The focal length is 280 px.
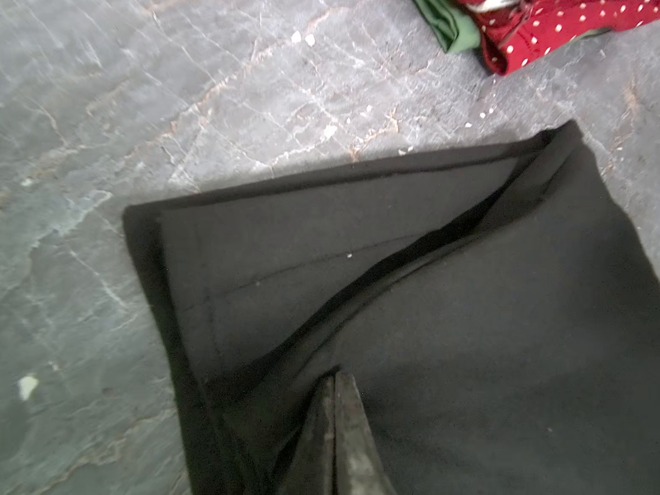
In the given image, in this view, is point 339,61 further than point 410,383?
Yes

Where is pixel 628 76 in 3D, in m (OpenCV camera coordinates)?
(0.222, -0.119, 0.201)

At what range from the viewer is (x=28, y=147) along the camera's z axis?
0.108m

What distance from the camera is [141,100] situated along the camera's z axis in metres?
0.121

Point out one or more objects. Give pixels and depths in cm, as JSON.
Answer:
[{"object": "red polka-dot skirt", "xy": [546, 23], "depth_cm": 15.5}, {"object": "dark green skirt", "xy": [457, 33], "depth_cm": 15.9}]

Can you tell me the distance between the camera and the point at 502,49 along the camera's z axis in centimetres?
15.3

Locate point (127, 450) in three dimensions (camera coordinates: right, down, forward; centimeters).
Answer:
(-6.3, 5.9, 9.2)

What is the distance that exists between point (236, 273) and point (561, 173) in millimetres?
170

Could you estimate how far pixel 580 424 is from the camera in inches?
4.44

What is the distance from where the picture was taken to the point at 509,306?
0.383ft

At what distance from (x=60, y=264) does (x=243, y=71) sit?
0.345ft

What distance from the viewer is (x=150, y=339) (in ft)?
0.331

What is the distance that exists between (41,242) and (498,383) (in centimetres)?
17.3

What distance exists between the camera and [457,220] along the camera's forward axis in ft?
0.438

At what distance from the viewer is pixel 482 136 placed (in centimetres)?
15.5

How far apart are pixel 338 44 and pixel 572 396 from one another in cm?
18.8
